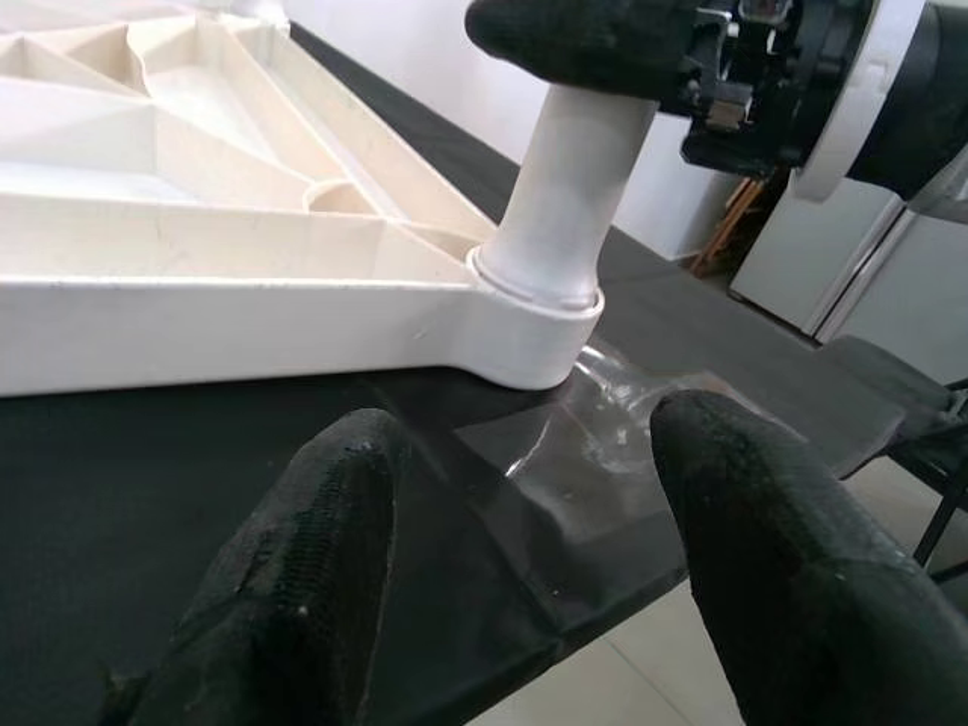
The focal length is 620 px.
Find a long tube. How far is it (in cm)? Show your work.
Location: (539, 257)
Edges: (519, 178), (615, 209)
Span in pixels = √((615 - 519)² + (209 - 178)²) = 101 px
Real span ≈ 3.6 cm
Depth = focal length × real span / span in pixels = 620 × 3.6 / 101 = 22.1 cm
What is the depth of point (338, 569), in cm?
6.7
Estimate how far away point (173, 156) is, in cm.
28.8
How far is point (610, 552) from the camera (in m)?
0.192
